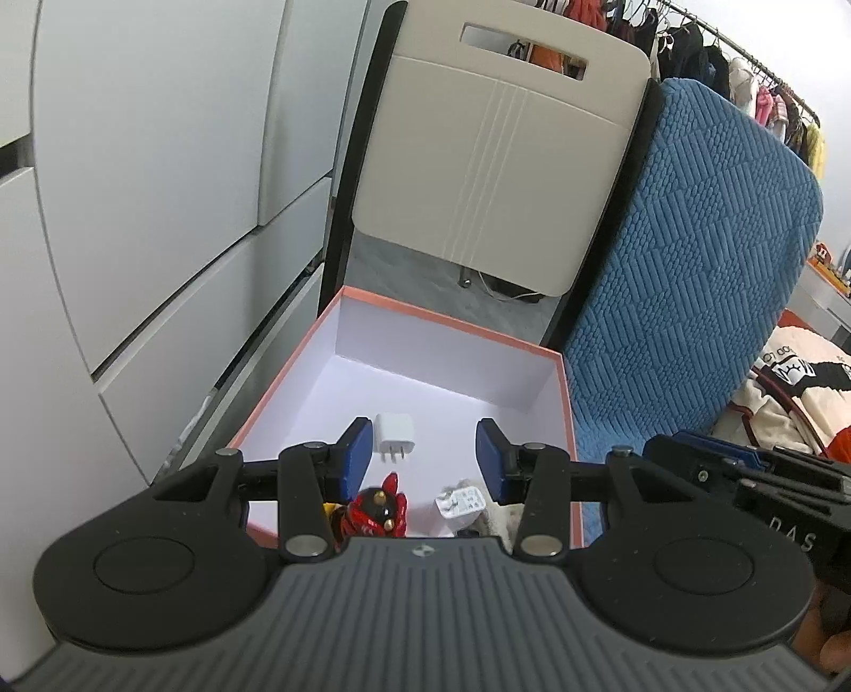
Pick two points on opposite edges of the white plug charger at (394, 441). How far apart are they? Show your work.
Physical size ≈ 6.1 cm
Endpoints: (394, 413), (394, 463)
Apparent size = 463 − 413 = 50 px
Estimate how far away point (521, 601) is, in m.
0.047
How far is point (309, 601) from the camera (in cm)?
4.6
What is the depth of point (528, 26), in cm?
34.5
